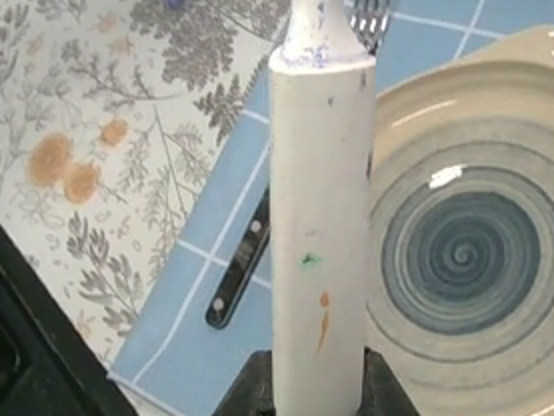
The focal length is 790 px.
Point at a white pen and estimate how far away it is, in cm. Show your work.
Position in the image: (321, 179)
Opposite edges: (271, 232), (369, 232)
Size in pixels = 369 − 271 = 98 px
True size ≈ 1.2 cm
Depth = focal length × true size ÷ size in pixels = 790 × 1.2 ÷ 98 = 9.7 cm
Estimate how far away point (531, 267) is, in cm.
34.4
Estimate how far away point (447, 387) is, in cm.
34.4
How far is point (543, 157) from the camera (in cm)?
35.8
